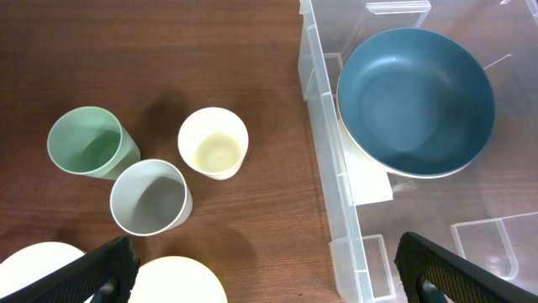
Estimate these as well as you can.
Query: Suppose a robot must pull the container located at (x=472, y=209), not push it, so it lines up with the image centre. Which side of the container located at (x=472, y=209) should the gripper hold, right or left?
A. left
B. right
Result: A. left
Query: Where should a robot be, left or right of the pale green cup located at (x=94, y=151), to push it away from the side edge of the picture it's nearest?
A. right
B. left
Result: B. left
